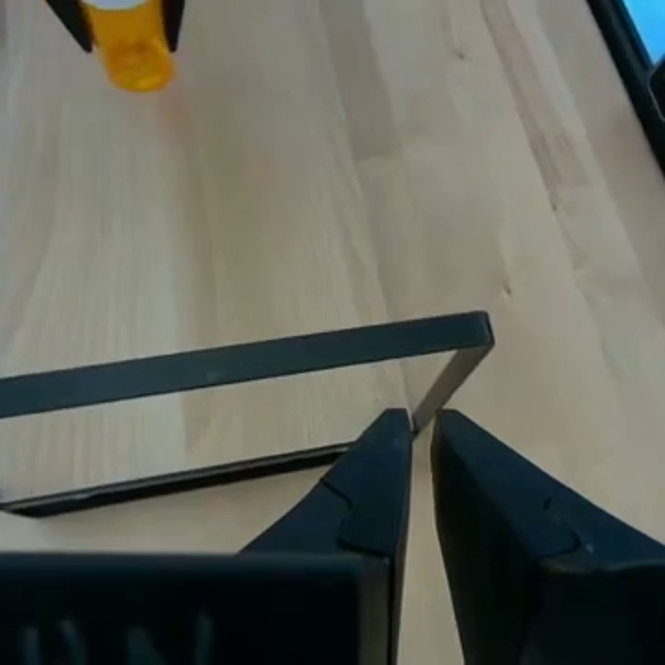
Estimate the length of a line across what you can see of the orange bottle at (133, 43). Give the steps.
Actual size ≈ 3.4 cm
Edge pixels: (98, 47), (166, 40)
Size in pixels = √((166 - 98)² + (47 - 40)²) = 68 px
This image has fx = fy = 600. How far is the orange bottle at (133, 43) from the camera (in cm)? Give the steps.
Distance = focal length · actual size / size in pixels = 600 · 3.4 / 68 = 30.0 cm
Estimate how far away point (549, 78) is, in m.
0.462
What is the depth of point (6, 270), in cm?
31.4
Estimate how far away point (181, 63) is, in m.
0.374
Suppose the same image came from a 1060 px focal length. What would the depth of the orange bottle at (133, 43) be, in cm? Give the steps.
Distance = focal length · actual size / size in pixels = 1060 · 3.4 / 68 = 53.0 cm
